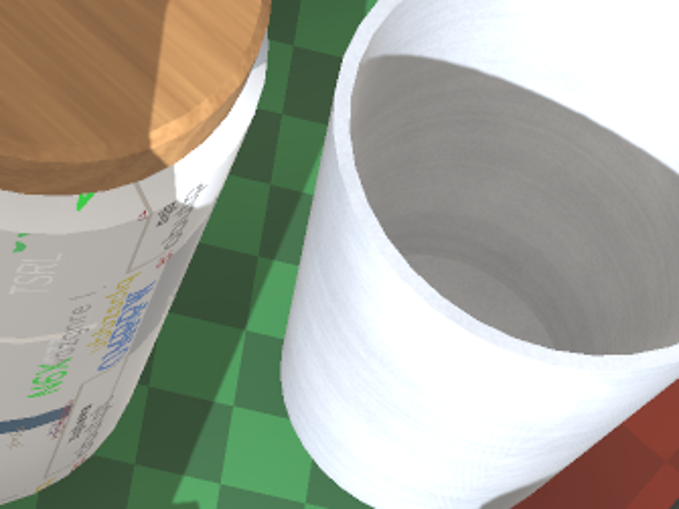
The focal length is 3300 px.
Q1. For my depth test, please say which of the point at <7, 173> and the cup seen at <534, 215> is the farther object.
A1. The cup seen at <534, 215>

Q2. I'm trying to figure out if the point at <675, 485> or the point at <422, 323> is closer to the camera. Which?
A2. The point at <422, 323>

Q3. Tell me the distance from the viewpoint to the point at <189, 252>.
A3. ~23.1 in

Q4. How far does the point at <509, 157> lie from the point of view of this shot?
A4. ~26.1 in

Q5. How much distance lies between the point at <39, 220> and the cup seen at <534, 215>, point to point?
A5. ~6.4 in

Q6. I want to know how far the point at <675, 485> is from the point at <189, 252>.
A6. ~5.8 in

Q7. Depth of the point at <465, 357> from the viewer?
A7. ~22.9 in

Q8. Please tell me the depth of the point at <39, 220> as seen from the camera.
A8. ~21.1 in

